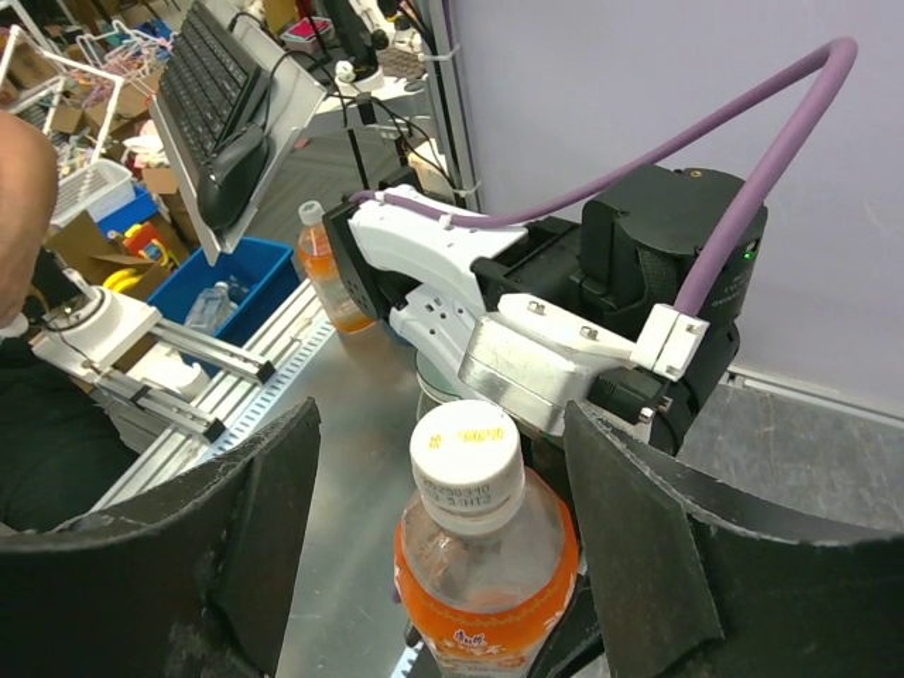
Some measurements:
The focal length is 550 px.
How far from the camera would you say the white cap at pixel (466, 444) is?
5.7 in.
